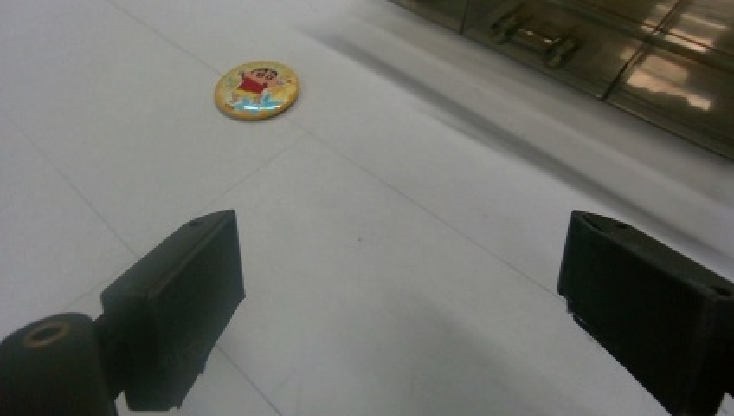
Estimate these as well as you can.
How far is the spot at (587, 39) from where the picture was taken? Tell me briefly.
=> The spot at (587, 39) sits 15.8 cm from the camera.
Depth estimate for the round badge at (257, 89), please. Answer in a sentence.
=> The photo places the round badge at (257, 89) at a depth of 19.3 cm.
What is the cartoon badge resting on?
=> The white surface
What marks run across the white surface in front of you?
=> Thin, straight grey lines
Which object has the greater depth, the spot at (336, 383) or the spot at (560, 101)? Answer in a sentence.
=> Between the spot at (560, 101) and the spot at (336, 383), the one that lies farther from the camera is the spot at (560, 101).
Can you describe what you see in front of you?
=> I see a white surface with a round, glossy badge showing a cartoon character in a red top. My two dark gripper fingers are open at the left and right, with nothing held between them. A shiny, brownish metallic object is partly visible at the top right.
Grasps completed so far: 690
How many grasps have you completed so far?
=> I have completed 690 grasps so far.
